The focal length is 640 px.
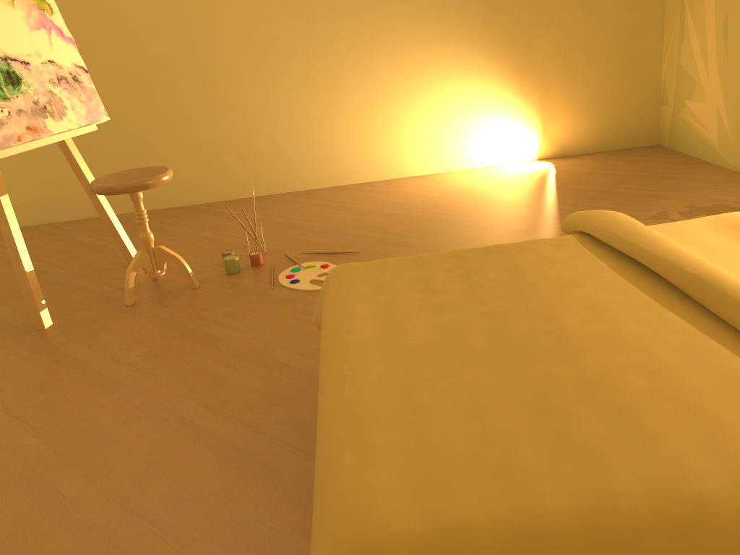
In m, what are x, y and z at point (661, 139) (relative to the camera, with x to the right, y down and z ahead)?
(2.07, -0.98, 4.55)

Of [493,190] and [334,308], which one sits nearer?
[334,308]

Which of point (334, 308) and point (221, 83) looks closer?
point (334, 308)

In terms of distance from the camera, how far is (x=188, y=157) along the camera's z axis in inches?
175

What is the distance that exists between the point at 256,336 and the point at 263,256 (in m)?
0.95

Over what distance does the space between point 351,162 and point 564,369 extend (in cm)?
354

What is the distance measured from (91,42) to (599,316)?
3956 millimetres

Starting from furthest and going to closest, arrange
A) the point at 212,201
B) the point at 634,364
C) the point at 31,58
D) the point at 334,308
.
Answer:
the point at 212,201 > the point at 31,58 > the point at 334,308 > the point at 634,364

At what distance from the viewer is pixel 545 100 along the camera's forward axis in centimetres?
445

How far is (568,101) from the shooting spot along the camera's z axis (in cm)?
446

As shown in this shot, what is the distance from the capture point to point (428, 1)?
417cm

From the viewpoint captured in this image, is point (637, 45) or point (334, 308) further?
point (637, 45)

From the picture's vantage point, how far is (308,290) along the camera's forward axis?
278 centimetres

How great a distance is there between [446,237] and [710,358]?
2.15 meters

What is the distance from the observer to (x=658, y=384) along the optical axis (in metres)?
1.07

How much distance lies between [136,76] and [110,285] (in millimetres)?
1761

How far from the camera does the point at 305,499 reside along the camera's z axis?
154 centimetres

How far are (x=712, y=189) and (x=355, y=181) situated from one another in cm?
225

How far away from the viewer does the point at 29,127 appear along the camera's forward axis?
2.80m

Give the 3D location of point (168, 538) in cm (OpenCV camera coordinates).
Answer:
(-46, 60, 147)

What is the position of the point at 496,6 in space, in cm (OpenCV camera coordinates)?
(83, -178, 421)

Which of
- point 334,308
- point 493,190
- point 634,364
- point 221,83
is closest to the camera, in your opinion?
point 634,364

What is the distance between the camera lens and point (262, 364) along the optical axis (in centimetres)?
220
